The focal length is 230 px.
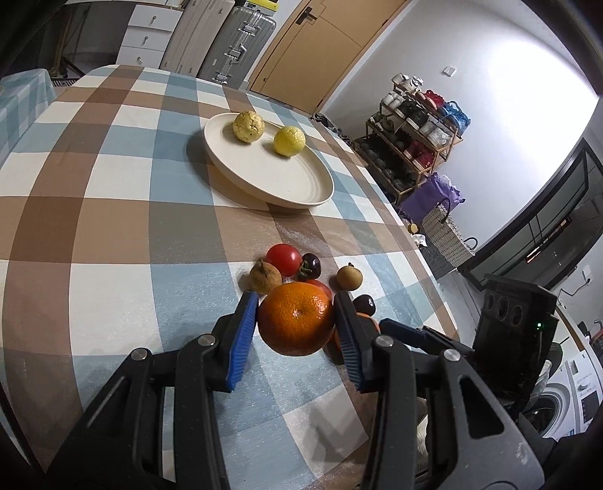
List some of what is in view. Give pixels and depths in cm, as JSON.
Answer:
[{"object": "cream plate", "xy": [301, 188], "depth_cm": 32.5}]

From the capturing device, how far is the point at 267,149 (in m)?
0.34

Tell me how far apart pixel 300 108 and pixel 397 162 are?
1.37 meters

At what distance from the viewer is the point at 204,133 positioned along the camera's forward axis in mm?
235

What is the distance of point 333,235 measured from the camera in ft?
0.99

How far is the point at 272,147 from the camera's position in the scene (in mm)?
354

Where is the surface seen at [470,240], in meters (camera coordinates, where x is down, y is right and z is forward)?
(0.032, 1.207, 1.271)

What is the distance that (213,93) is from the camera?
0.39 meters

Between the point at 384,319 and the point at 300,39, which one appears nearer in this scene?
the point at 384,319

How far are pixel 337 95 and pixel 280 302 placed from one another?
111.36 inches

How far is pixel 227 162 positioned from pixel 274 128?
0.468 ft

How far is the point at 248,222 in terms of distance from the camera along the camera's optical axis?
230mm

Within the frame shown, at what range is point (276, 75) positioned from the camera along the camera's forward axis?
193.3cm

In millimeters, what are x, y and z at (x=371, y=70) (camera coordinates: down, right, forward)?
(-1793, 823, 1948)

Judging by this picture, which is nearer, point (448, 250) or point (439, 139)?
point (448, 250)

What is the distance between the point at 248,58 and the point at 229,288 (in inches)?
68.51

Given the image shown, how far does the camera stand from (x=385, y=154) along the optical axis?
67.46 inches

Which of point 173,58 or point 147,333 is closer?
point 147,333
